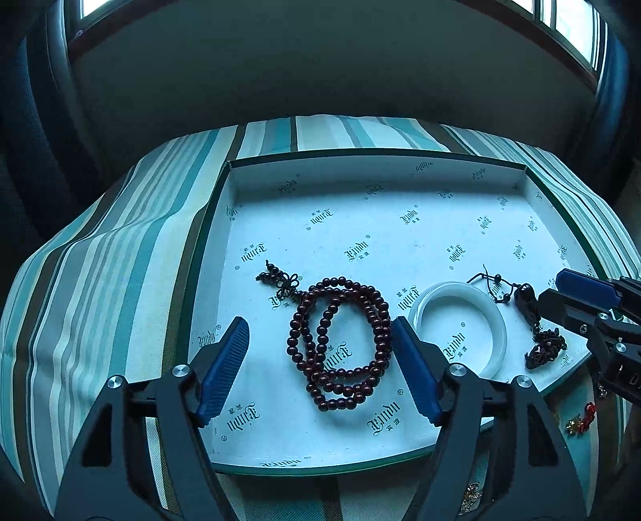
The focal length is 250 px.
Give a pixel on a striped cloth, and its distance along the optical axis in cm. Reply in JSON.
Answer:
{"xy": [120, 281], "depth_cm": 15.5}

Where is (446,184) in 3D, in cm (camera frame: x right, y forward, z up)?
(12.7, 21.6, 7.6)

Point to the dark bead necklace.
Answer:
(341, 341)

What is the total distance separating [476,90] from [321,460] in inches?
33.74

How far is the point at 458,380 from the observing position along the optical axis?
66 millimetres

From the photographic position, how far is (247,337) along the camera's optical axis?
11.6 cm

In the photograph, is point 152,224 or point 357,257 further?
point 152,224

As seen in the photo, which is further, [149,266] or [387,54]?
[387,54]

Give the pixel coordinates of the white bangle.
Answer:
[461, 325]

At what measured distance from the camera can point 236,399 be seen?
109mm

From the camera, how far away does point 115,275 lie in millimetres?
158

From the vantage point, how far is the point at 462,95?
0.510 m

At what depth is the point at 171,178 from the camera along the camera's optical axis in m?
0.272

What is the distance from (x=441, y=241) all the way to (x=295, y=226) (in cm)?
11.3

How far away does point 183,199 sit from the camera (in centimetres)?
23.9

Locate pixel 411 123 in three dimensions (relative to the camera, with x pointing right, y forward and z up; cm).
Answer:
(15.8, 36.0, 23.7)

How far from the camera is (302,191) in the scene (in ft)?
0.684

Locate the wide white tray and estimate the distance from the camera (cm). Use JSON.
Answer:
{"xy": [361, 176], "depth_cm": 20.8}

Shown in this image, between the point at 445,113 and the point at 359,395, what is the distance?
0.758 m

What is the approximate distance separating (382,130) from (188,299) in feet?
1.042

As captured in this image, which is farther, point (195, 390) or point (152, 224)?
point (152, 224)
